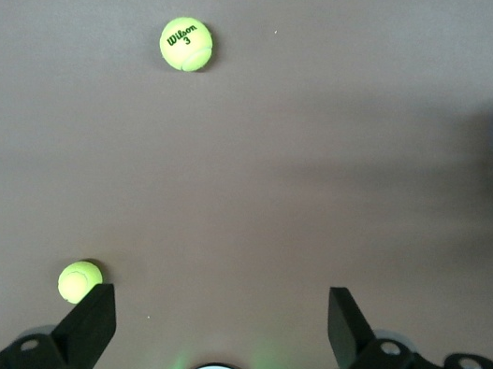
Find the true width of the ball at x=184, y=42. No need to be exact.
0.07 m
